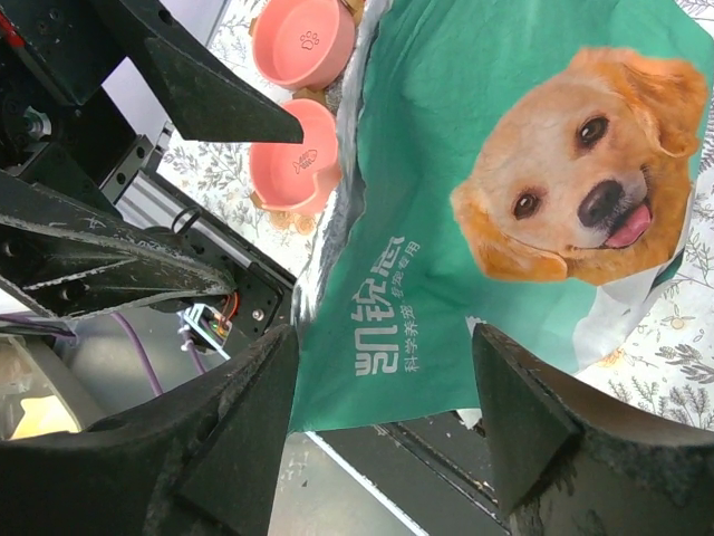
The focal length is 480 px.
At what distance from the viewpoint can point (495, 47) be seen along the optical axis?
0.166 metres

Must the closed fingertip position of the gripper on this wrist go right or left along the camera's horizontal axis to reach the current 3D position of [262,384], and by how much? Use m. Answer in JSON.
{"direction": "left", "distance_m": 0.030}

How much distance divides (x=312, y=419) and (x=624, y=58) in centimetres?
17.5

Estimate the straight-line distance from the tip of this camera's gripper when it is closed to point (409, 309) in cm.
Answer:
6.1

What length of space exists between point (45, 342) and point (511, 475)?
920 mm

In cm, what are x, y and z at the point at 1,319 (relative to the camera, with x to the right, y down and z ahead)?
(-54.3, 8.0, 76.7)

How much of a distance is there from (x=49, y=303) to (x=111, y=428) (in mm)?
163

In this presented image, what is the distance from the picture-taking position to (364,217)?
16.1 cm

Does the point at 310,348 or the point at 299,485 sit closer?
the point at 310,348

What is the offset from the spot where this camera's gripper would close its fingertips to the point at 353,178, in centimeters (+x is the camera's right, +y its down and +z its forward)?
(-1.0, -4.8, 0.5)

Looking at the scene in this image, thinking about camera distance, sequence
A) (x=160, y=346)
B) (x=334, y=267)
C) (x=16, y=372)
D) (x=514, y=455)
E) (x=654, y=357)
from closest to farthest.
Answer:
(x=514, y=455)
(x=334, y=267)
(x=654, y=357)
(x=160, y=346)
(x=16, y=372)

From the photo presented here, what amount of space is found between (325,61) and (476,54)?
1.379 ft

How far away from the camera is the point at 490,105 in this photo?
17.5 cm

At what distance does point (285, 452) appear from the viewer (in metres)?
0.582

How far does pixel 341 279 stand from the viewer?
161mm

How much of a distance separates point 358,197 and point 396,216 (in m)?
0.034

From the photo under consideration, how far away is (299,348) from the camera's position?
15.4 centimetres

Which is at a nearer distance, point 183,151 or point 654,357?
point 654,357

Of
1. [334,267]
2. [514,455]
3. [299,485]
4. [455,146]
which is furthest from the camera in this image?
[299,485]

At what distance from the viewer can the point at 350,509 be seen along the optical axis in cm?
53.1

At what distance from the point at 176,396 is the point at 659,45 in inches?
7.86

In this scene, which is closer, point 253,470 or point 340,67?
point 253,470

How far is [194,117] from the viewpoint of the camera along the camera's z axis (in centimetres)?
25.8

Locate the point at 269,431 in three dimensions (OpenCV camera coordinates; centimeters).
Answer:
(-2.0, 3.8, 11.4)

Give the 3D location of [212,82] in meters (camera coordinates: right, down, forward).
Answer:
(-0.069, -0.090, 0.238)

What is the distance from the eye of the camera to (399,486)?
0.502 metres

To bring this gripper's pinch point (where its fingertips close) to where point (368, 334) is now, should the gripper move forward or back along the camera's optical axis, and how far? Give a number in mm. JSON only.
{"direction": "forward", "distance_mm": 41}
